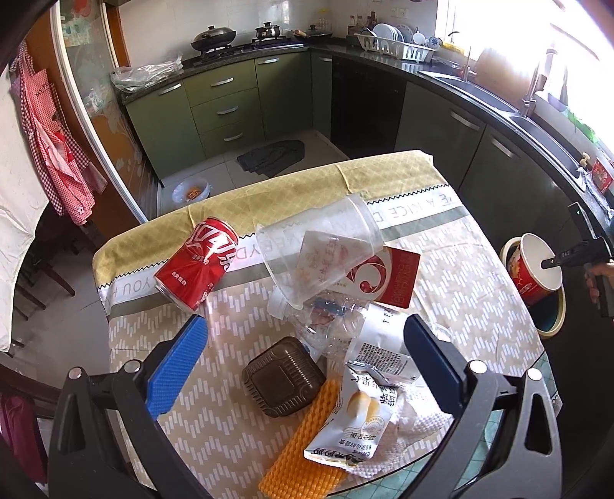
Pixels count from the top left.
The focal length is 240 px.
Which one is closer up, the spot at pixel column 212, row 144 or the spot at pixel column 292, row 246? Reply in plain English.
Between the spot at pixel column 212, row 144 and the spot at pixel column 292, row 246, the lens is nearest to the spot at pixel column 292, row 246.

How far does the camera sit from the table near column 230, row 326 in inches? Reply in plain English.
From the lens, the table near column 230, row 326 is about 9.7 in away.

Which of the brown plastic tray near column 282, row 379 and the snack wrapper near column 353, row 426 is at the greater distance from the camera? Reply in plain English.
Seen from the camera, of the brown plastic tray near column 282, row 379 and the snack wrapper near column 353, row 426 the further one is the brown plastic tray.

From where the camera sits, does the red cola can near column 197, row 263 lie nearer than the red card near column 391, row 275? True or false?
False.

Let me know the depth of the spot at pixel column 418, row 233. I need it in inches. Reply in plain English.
From the look of it, the spot at pixel column 418, row 233 is 12.2 in from the camera.

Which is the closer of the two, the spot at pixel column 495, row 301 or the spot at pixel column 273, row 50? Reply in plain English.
The nearer to the camera, of the spot at pixel column 495, row 301 and the spot at pixel column 273, row 50, is the spot at pixel column 495, row 301.

